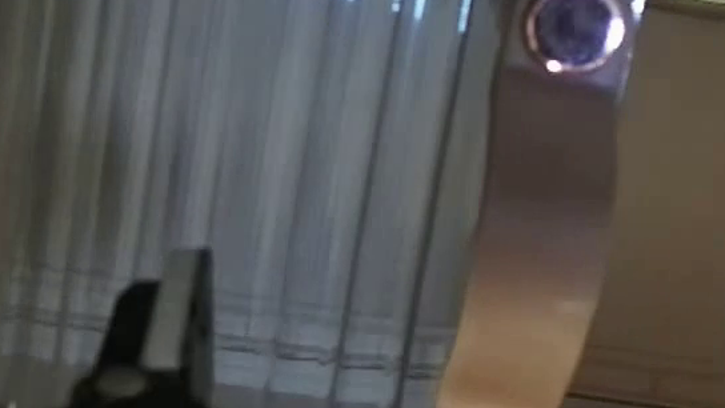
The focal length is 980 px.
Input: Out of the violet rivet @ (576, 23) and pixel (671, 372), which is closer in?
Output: The violet rivet @ (576, 23)
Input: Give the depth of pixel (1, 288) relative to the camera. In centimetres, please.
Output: 16.7 centimetres
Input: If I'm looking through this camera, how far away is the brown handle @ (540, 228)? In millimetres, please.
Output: 161 millimetres
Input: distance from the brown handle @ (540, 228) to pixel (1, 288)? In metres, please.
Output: 0.092 metres
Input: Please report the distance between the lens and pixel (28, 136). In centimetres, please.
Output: 16.3 centimetres
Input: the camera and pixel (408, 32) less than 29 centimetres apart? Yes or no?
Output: Yes
